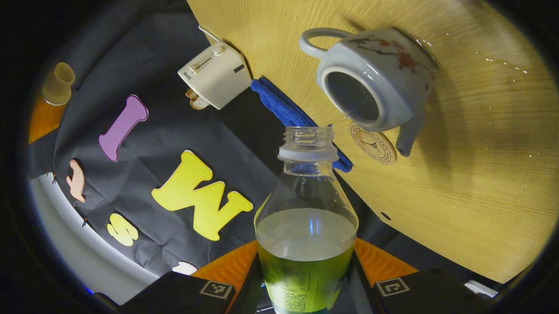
How far from the surface at (419, 246) is the surface at (199, 171)?
~100.2 centimetres
Estimate how far the surface at (199, 171) lies from the surface at (178, 139) in the physical scene.
~15.1 centimetres
How far is the surface at (180, 148) from the surface at (194, 178)?
~13.2 centimetres
Next: depth of the surface at (199, 171) minus depth of the surface at (275, 284).
~50.4 centimetres
What distance is the surface at (194, 178) from the camera at?
~59.8 centimetres
